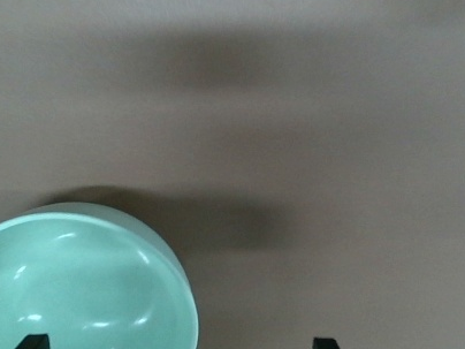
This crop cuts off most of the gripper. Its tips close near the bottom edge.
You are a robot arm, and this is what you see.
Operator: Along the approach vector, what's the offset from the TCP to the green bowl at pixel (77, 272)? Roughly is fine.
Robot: 11 centimetres
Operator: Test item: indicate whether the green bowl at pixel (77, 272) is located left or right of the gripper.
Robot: Left
